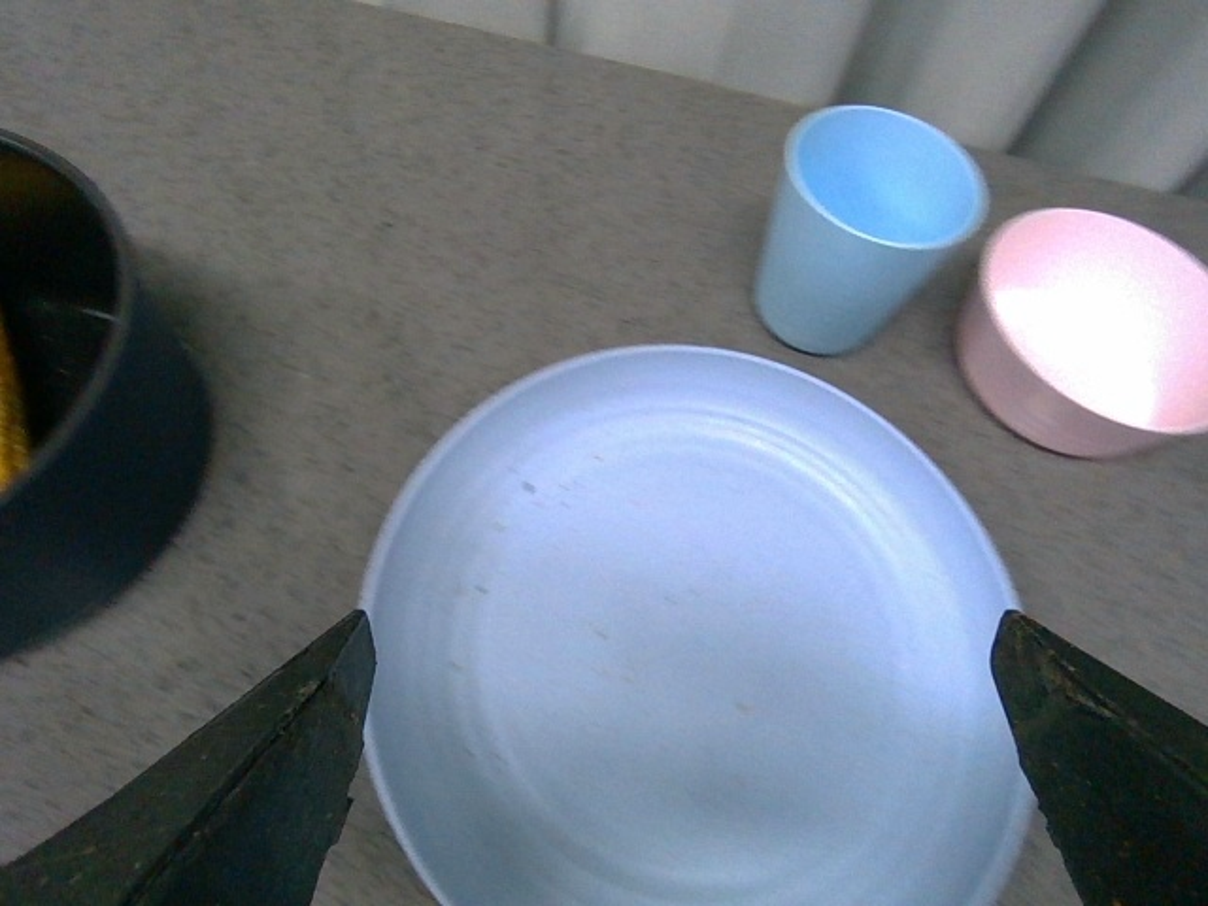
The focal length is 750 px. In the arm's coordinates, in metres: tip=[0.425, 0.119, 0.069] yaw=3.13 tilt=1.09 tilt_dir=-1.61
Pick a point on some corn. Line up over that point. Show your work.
Corn: pixel (14, 435)
Spot straight below the gripper: (597, 807)
Error right in the picture ~ -0.204 m
Error up in the picture ~ 0.108 m
Picture right, in the arm's axes = (cos(yaw), sin(yaw)) = (cos(3.13), sin(3.13)) = (-1.000, 0.012)
Picture up, in the arm's axes = (-sin(yaw), cos(yaw)) = (-0.012, -1.000)
Move = error right * picture right + error up * picture up = -0.204 * (-1.000, 0.012) + 0.108 * (-0.012, -1.000) = (0.203, -0.110) m
Target = tip + move = (0.425, 0.119) + (0.203, -0.110) = (0.628, 0.009) m
Distance to move = sqrt(0.203**2 + (-0.110)**2) = 0.231 m
Lined up already (within 0.02 m)? 0.231 >= 0.02, so no
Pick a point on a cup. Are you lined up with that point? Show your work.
Cup: pixel (882, 197)
Spot straight below the gripper: (597, 807)
Error right in the picture ~ 0.114 m
Error up in the picture ~ 0.234 m
Picture right, in the arm's axes = (cos(yaw), sin(yaw)) = (cos(3.13), sin(3.13)) = (-1.000, 0.012)
Picture up, in the arm's axes = (-sin(yaw), cos(yaw)) = (-0.012, -1.000)
Move = error right * picture right + error up * picture up = 0.114 * (-1.000, 0.012) + 0.234 * (-0.012, -1.000) = (-0.117, -0.233) m
Target = tip + move = (0.425, 0.119) + (-0.117, -0.233) = (0.308, -0.114) m
Distance to move = sqrt((-0.117)**2 + (-0.233)**2) = 0.261 m
Lined up (within 0.02 m)? 0.261 >= 0.02, so no
